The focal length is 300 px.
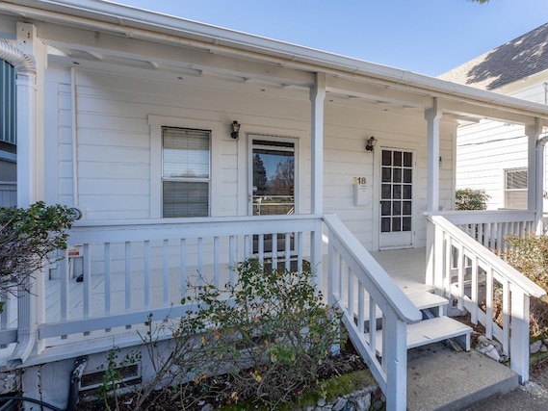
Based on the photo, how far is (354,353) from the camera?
245 centimetres

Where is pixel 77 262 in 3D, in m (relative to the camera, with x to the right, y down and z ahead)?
(-2.43, 0.70, 3.78)

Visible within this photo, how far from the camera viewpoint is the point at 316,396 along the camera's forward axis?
78.5 inches

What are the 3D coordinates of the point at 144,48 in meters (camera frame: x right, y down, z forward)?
(-1.03, -1.26, 2.44)

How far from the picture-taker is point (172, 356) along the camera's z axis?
6.61ft

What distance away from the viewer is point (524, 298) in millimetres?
2444

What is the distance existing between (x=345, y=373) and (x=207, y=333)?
1053mm

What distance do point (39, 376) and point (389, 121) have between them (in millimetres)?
5544

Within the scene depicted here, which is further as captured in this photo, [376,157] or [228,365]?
[376,157]

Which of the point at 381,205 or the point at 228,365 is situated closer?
the point at 228,365

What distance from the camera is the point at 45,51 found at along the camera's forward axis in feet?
7.62

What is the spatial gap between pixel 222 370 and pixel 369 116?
14.8 ft

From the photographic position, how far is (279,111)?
454 centimetres

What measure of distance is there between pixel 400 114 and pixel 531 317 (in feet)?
11.8

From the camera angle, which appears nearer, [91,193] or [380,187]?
[91,193]

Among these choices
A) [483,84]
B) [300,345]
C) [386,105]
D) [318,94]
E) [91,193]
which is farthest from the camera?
[483,84]

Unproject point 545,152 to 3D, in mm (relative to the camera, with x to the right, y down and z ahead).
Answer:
(5856, -1142, 6370)

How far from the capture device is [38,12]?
6.66ft

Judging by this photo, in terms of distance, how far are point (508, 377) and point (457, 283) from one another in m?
1.07

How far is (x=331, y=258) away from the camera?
2.69 meters

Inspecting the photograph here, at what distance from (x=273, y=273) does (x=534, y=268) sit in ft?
10.1

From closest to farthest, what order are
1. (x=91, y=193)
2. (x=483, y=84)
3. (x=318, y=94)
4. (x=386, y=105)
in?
1. (x=318, y=94)
2. (x=91, y=193)
3. (x=386, y=105)
4. (x=483, y=84)

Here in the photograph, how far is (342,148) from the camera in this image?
4998mm
